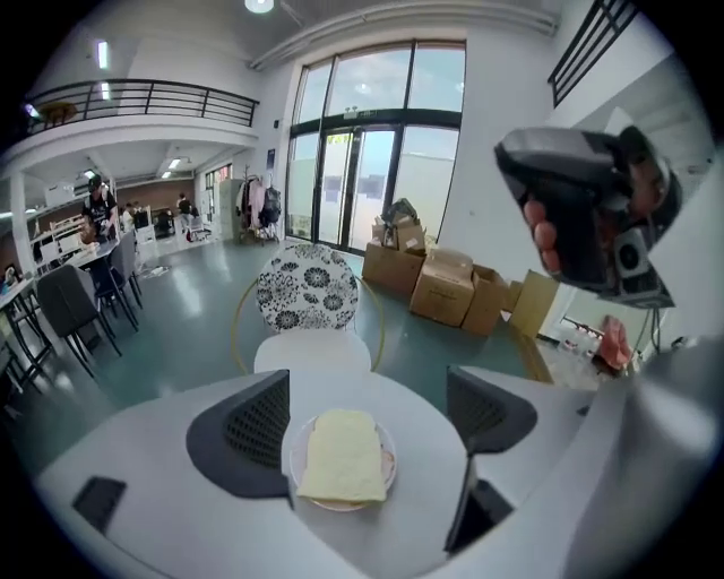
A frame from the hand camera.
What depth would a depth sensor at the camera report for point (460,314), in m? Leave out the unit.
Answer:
1.61
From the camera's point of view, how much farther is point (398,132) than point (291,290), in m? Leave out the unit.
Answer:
1.57
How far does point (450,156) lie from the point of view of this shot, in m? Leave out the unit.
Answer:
2.08
